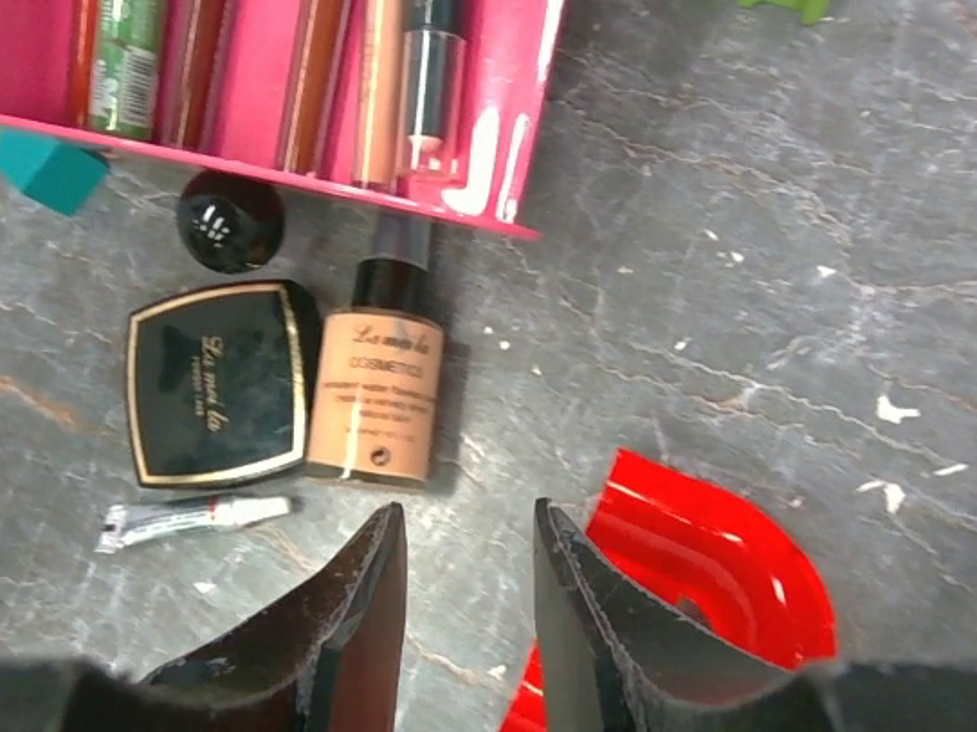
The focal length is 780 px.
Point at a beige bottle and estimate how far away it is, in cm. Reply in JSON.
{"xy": [383, 343], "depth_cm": 22.7}
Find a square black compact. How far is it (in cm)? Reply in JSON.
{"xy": [224, 343], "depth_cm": 25.5}
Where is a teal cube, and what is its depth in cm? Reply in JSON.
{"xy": [49, 166], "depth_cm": 27.6}
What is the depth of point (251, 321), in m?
0.254
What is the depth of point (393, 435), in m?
0.226
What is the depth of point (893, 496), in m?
0.224
